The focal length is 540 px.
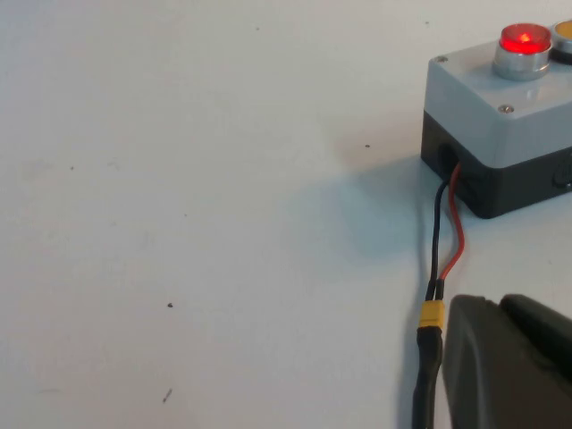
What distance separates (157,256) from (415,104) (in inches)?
8.49

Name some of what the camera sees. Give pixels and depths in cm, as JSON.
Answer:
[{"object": "yellow connector", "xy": [432, 314], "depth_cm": 26.8}]

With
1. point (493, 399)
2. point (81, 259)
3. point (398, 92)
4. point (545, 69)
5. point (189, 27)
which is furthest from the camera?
point (189, 27)

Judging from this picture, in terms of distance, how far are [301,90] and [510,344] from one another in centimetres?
37.9

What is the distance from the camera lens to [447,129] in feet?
1.049

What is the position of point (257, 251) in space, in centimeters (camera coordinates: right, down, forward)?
(-1.8, 1.9, 32.3)

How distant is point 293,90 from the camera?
1.481 feet

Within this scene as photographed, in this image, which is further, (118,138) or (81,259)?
(118,138)

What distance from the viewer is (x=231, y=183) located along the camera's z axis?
0.375 m

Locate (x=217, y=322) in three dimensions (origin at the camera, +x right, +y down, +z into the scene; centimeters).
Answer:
(-3.8, 5.5, 29.0)

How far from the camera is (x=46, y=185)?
0.417 m

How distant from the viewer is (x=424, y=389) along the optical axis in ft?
0.796

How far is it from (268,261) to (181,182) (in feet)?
0.357

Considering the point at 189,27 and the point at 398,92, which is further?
the point at 189,27

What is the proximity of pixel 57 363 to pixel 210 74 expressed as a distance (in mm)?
302

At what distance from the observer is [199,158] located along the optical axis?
40.5 cm

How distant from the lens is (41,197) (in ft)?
1.333

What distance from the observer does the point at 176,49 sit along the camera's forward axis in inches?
21.86
